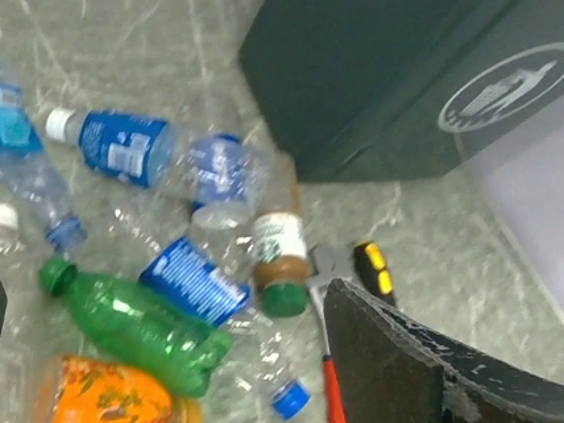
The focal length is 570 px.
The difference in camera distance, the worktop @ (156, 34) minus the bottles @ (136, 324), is 10.6 inches.
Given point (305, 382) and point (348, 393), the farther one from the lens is point (305, 382).
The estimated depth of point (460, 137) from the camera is 26.4 inches.
